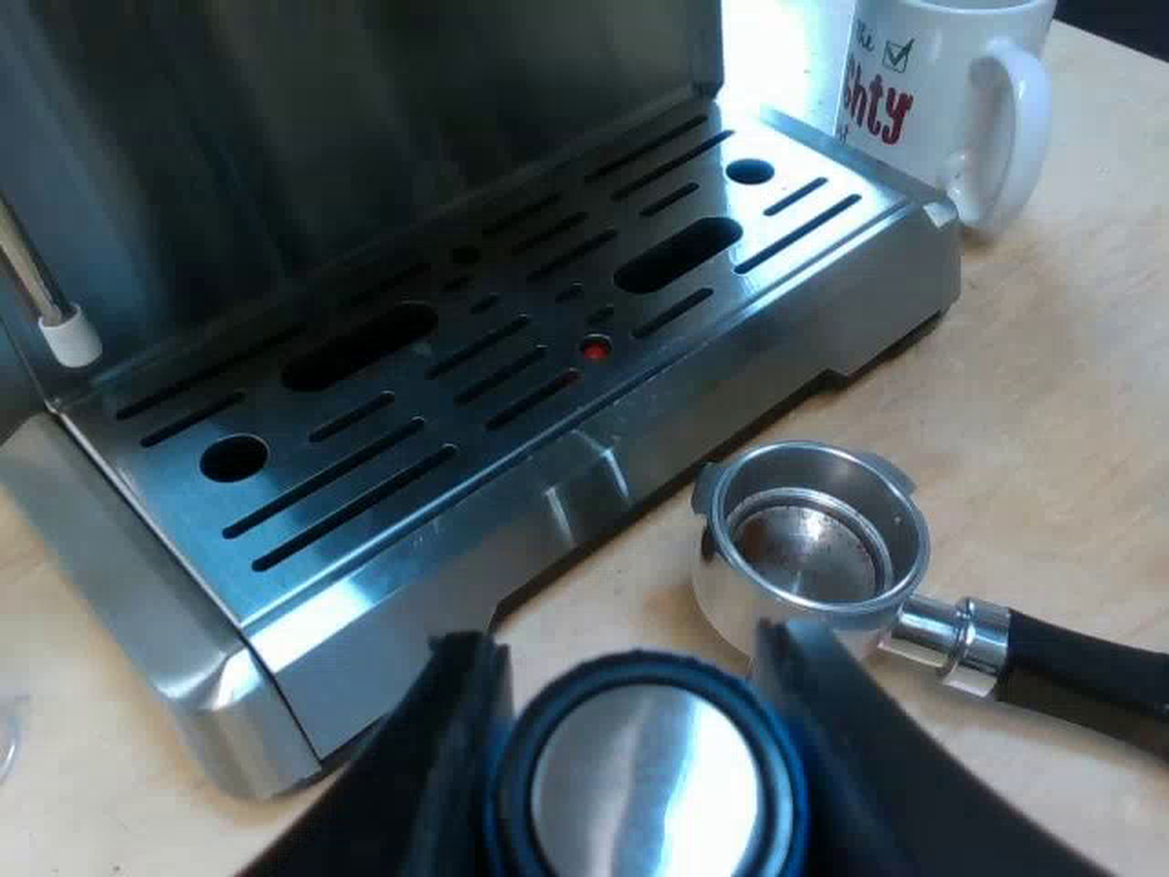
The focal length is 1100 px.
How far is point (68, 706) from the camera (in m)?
0.334
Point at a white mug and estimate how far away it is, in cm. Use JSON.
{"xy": [950, 92], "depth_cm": 45.6}
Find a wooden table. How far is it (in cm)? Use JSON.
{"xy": [1060, 366], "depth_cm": 43.3}
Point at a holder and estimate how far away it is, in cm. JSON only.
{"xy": [813, 558], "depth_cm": 31.5}
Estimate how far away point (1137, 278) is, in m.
0.470
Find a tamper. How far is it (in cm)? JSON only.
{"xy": [640, 786], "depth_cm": 8.8}
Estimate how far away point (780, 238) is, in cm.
39.6
